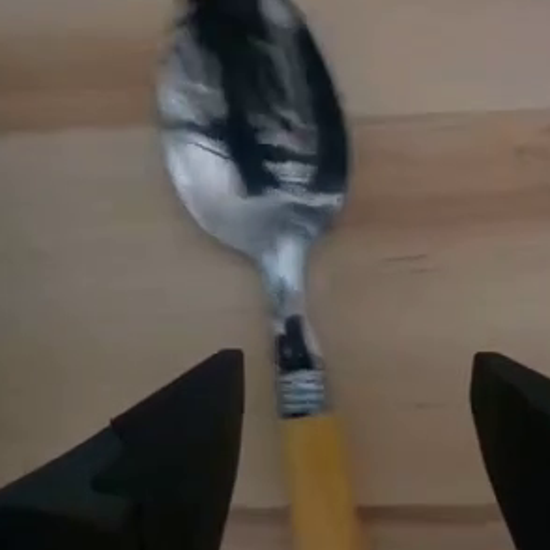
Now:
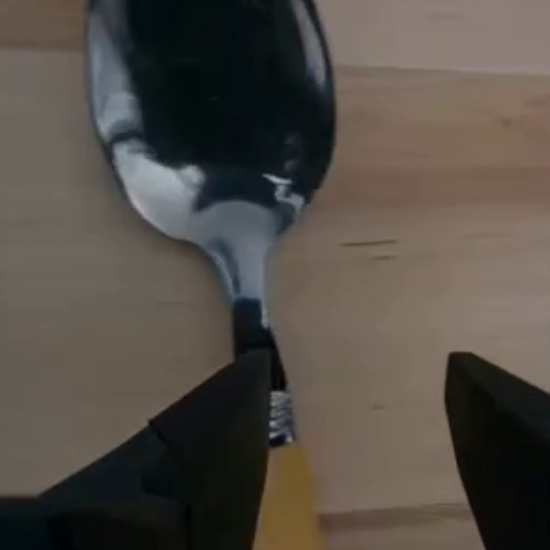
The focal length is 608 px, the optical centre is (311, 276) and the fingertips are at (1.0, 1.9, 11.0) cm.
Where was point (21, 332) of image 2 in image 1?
[117, 333]
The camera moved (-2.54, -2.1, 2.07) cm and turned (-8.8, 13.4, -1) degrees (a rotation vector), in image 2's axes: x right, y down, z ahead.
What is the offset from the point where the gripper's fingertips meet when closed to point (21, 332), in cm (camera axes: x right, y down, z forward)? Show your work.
In image 1: (117, 333)
Lens distortion: small
With the camera's turn undone = (117, 333) rotated by (8.8, -13.4, 1) degrees = (-55, 235)
Disparity in y = 235 - 332 = -97 px
Pixels from centre = 235 - 276 = -41 px
Depth = (focal length * move down - pixels from centre * move ahead) / disparity = (608 * (-2.1) - (-41) * 2.07) / (-97) = (-1276.8 - (-84.87)) / (-97) = -1191.93 / (-97) = 12.3 cm
Right of the camera = (x - centre x) * depth / focal length = (21 - 311) * 12.3 / 608 = -5.9 cm
Down from the camera = (y - centre y) * depth / focal length = (332 - 276) * 12.3 / 608 = 1.1 cm
Offset = (right, down, depth) - fingertips = (-5.9, 1.1, 12.3) - (1.0, 1.9, 11.0) = (-6.9, -0.8, 1.3) cm
If I closed now, would that point be between the fingertips? no
